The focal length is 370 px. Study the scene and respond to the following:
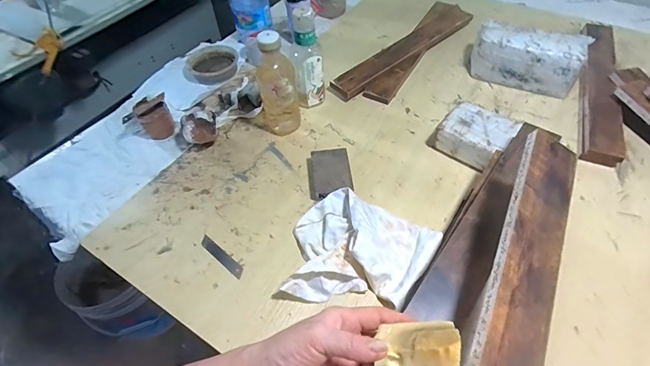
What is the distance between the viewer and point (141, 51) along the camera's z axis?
158.8 cm

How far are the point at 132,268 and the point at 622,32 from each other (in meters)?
1.254

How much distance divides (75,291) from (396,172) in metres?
1.208

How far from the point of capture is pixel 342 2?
3.427ft

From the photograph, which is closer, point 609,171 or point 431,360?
point 431,360

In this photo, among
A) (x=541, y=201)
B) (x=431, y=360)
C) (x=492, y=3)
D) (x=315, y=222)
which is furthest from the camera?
(x=492, y=3)

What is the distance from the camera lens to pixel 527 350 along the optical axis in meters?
0.320

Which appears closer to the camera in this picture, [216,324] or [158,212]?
[216,324]

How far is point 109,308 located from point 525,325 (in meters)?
1.182

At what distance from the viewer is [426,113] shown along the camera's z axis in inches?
31.24

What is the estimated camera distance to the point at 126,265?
59.1cm

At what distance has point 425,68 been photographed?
2.889 ft

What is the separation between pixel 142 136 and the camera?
0.795 metres

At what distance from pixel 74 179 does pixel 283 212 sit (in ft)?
1.446

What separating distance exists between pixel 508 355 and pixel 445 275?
141mm

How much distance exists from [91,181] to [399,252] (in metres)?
0.609

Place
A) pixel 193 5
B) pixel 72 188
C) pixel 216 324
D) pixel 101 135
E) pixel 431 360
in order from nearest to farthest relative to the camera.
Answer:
pixel 431 360 → pixel 216 324 → pixel 72 188 → pixel 101 135 → pixel 193 5

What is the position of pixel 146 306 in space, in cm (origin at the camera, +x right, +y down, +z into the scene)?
(-58.3, 40.2, 119.7)

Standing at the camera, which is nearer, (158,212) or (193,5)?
(158,212)

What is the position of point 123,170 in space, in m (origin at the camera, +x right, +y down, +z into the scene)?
(-0.403, -0.026, 0.734)

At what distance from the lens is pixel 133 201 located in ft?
2.177

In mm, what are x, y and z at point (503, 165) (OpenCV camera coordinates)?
(268, -27, 550)

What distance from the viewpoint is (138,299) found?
3.764 ft
